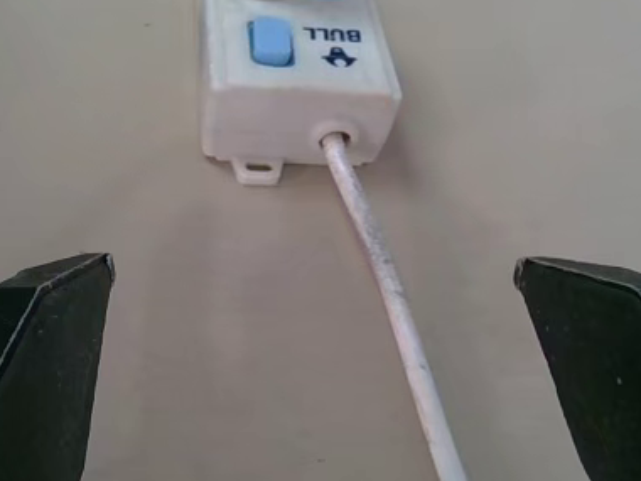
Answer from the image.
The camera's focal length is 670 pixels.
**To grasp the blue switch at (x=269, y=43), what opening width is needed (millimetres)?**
About 12 millimetres.

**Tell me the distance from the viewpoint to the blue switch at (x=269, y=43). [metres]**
Looks like 0.190 metres.

